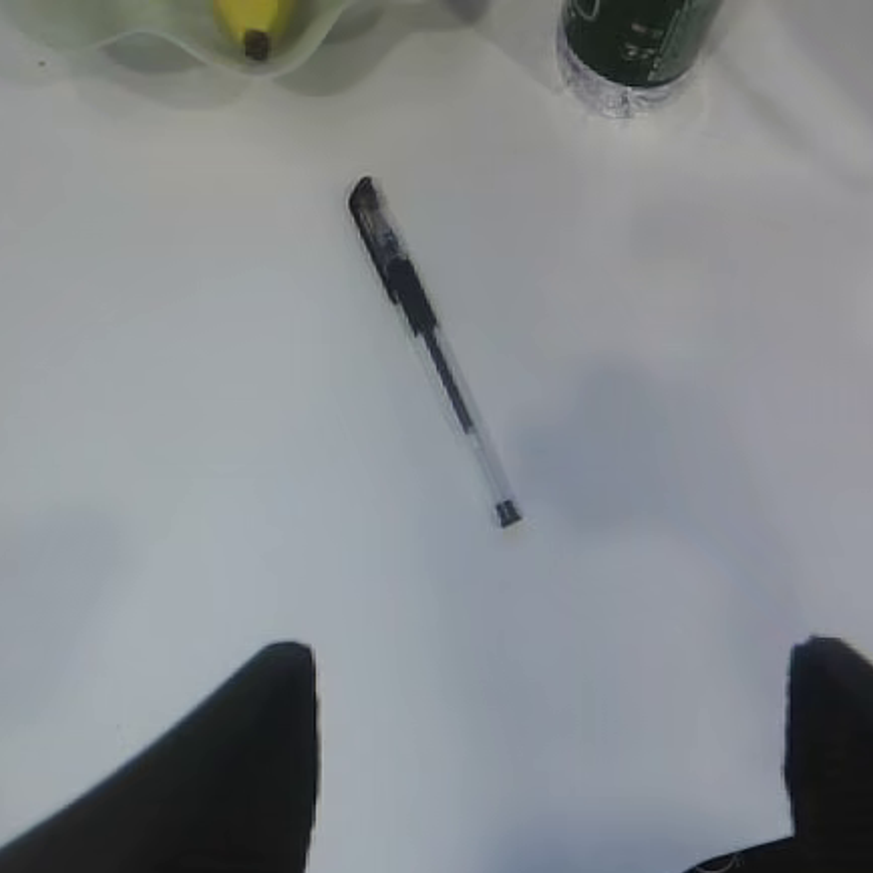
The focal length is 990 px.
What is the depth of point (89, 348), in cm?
36.8
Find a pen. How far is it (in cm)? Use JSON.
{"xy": [395, 266], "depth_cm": 38.8}
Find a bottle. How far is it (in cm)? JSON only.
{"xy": [626, 51], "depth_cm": 38.1}
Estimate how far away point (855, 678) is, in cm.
10.4
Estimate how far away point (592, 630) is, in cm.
37.0
